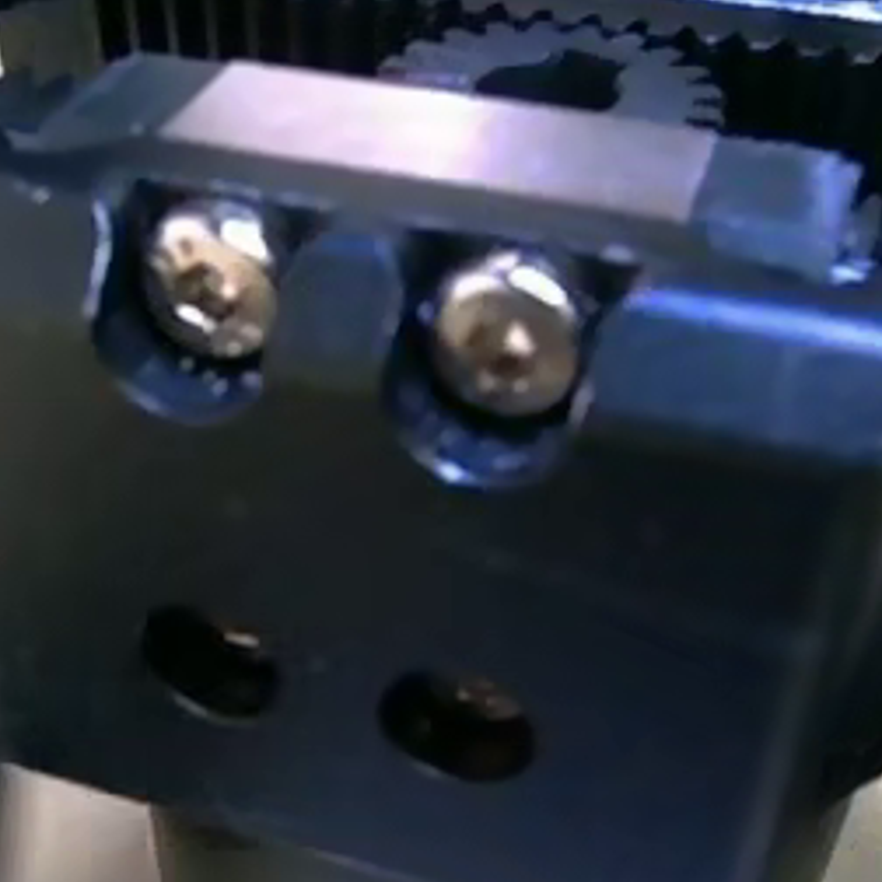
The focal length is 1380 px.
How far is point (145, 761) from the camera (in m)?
0.061
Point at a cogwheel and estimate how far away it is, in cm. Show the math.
Pixel: (586, 64)
Endpoints: (412, 42), (717, 86)
Size in pixels = √((717 − 412)² + (86 − 42)²) = 308 px
True size ≈ 1.6 cm
Depth = focal length × true size / size in pixels = 1380 × 1.6 / 308 = 7.2 cm
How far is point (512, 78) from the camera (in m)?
0.067
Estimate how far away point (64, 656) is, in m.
0.059
